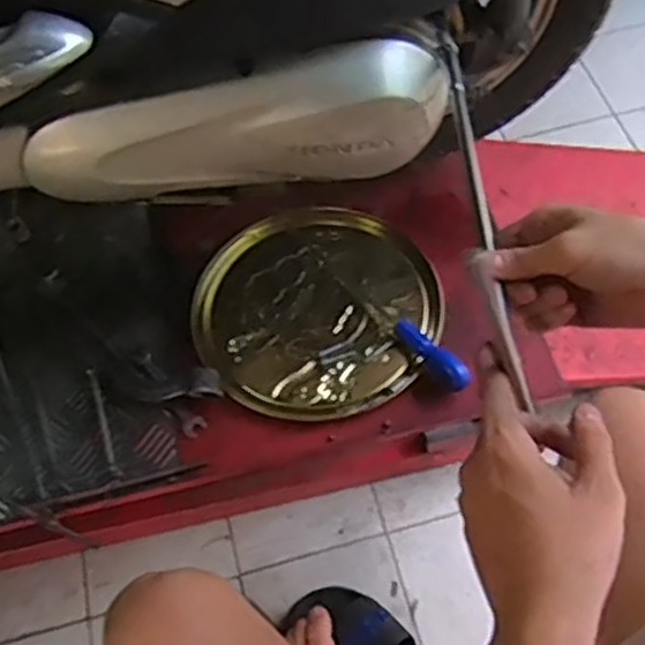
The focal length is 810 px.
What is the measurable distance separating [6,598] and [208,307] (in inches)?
19.94

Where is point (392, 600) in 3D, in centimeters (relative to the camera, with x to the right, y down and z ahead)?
(8.9, 35.2, 102.5)

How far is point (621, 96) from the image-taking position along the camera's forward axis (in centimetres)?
141.3

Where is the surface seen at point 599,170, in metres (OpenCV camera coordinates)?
(0.432, -0.237, 1.256)

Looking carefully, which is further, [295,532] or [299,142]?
[295,532]

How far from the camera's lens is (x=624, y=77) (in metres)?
1.427

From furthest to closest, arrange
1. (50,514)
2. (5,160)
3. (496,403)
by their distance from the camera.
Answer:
(50,514)
(5,160)
(496,403)

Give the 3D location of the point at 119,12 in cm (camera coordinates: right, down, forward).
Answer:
(-11.8, -18.0, 46.9)

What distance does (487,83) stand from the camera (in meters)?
0.818

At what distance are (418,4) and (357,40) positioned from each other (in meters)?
0.055

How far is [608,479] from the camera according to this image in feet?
1.305

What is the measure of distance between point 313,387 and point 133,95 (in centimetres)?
34.2

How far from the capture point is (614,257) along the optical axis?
44.9 cm

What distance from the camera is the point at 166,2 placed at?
1.560 ft

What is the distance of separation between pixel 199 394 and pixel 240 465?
0.082 m

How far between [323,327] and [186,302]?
0.165 meters

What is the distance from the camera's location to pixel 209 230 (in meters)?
0.946

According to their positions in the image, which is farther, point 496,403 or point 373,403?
point 373,403

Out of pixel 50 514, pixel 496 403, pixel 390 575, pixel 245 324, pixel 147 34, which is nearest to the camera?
pixel 496 403

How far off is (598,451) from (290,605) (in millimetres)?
704

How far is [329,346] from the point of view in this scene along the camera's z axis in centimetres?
84.2

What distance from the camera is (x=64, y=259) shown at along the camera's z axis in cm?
90.6

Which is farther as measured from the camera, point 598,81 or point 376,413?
point 598,81
